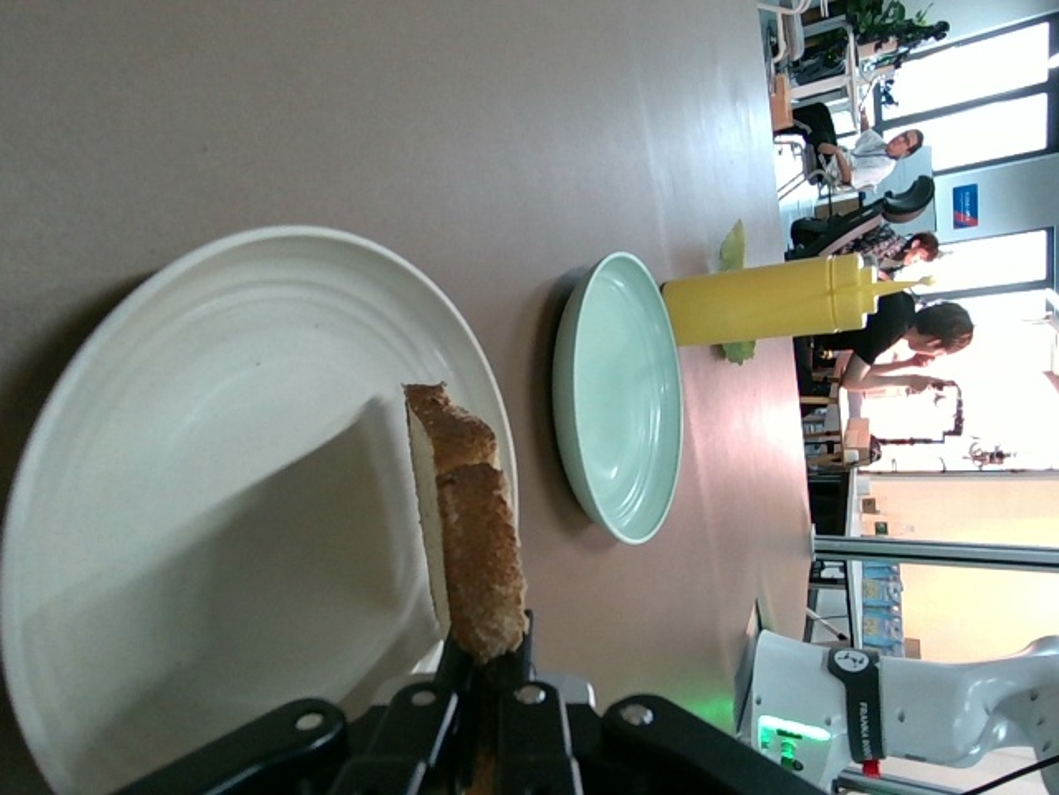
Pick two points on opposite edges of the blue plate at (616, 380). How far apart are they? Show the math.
Actual span ≈ 19.4 cm
Opposite edges: (618, 254), (618, 537)
Span in pixels = 537 - 254 = 283 px
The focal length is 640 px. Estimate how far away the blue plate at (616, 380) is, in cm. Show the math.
Depth = focal length * actual span / span in pixels = 640 * 19.4 / 283 = 43.9 cm
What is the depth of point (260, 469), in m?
0.209
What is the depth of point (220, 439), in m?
0.198
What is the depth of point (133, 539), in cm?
17.0
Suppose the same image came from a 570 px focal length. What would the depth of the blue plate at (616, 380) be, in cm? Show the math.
Depth = focal length * actual span / span in pixels = 570 * 19.4 / 283 = 39.1 cm
